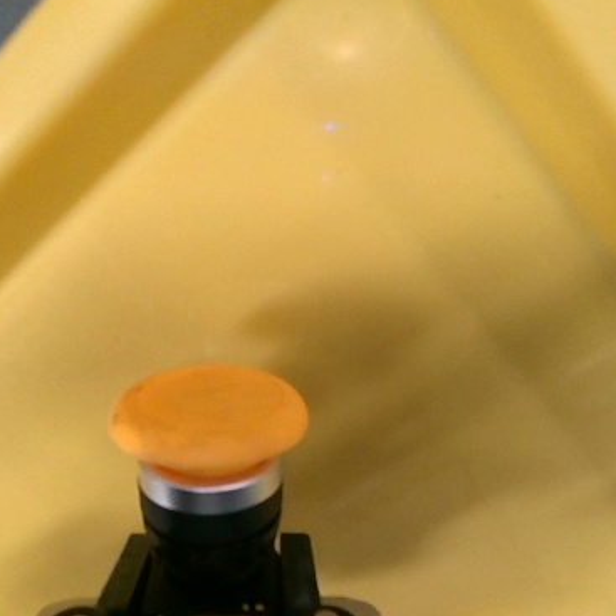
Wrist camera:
Input: Which horizontal direction in the frame leads the orange-yellow cap seen at (202,423) to the yellow tray seen at (452,188)?
Output: Right
Input: Is the orange-yellow cap seen at (202,423) too wide to fit between gripper fingers that open to 9 centimetres?
Output: No
Input: The yellow tray seen at (452,188) is the goal: which vertical direction on screen gets the orange-yellow cap seen at (202,423) there?
Output: Up
